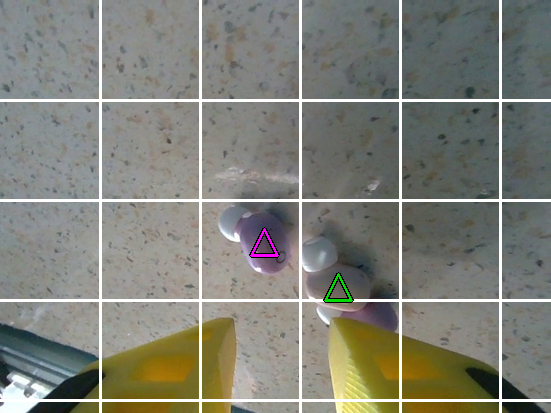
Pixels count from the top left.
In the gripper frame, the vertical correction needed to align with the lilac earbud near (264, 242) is 1.5 centimetres up.
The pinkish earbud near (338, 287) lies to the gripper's right.
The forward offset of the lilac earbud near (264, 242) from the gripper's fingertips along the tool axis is 2.4 centimetres.
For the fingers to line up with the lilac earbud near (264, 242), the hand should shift 0.5 centimetres to the left.
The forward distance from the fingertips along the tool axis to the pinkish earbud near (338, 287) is 1.9 centimetres.
